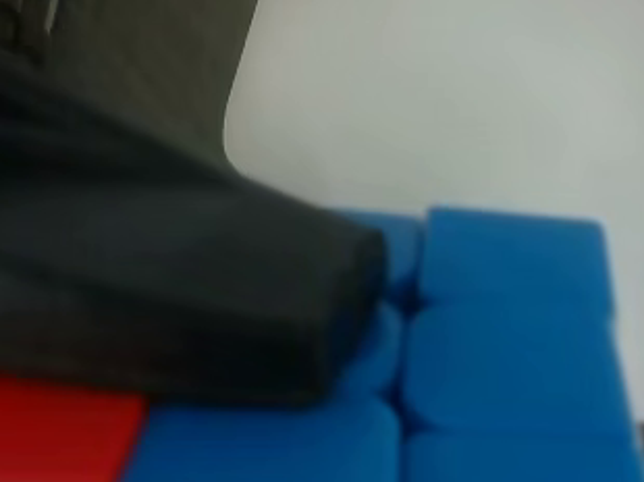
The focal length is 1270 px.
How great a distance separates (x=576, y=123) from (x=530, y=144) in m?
0.029

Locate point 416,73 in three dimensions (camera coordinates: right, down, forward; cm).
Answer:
(4.4, -7.7, 58.6)

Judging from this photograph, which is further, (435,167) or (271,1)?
(271,1)

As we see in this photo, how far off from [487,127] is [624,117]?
0.092 metres

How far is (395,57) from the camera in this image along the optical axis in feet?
1.997

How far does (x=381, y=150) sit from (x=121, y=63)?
2752 mm

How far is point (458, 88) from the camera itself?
549 mm

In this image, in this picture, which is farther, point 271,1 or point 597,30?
point 271,1

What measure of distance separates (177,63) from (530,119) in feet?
7.966

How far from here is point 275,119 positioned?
2.407 ft

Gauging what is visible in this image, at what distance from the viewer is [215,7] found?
2.685m

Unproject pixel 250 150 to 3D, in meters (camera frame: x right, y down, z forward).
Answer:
(-0.042, -0.054, 0.762)

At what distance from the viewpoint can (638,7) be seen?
0.441 meters

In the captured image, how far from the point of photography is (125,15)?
3.302 meters

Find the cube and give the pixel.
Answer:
(480, 399)

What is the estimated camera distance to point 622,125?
43.9cm

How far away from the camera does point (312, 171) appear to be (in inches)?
26.67

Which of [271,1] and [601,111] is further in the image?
[271,1]
